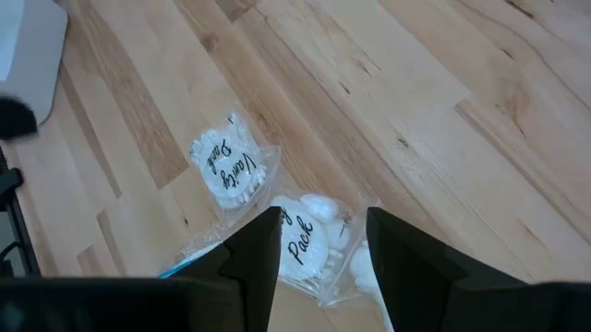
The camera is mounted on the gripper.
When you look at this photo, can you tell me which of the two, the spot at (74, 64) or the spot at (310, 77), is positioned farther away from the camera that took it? The spot at (74, 64).
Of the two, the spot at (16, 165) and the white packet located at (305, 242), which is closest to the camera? The white packet located at (305, 242).
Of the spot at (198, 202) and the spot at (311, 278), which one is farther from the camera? The spot at (198, 202).
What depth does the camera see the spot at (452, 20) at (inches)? 11.1 inches.
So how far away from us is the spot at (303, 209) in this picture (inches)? 10.1 inches.
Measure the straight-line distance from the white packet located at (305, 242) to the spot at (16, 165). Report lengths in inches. 16.7 inches.
